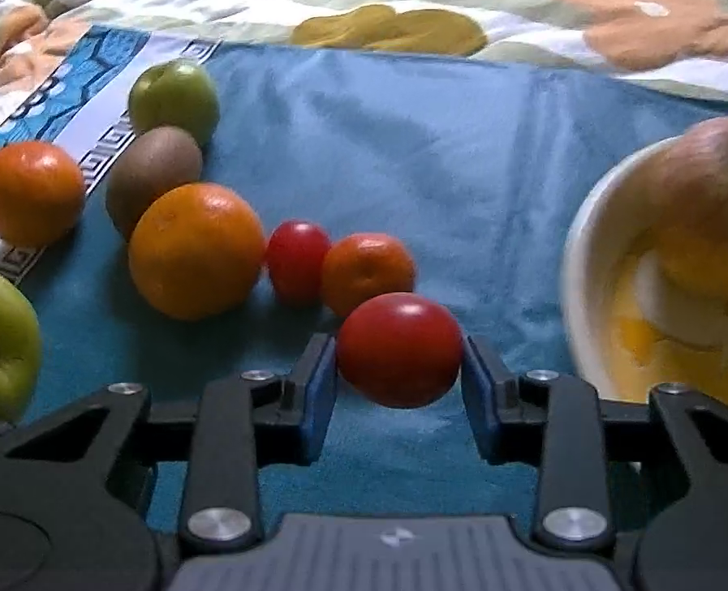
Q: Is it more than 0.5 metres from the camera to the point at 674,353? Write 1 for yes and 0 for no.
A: 0
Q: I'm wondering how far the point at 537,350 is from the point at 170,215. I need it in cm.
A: Roughly 15.5 centimetres in a straight line.
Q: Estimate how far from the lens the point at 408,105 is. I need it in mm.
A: 333 millimetres from the camera.
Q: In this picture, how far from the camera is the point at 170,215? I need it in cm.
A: Maybe 23.6 centimetres.
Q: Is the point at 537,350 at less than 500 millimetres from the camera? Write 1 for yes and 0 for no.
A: 1
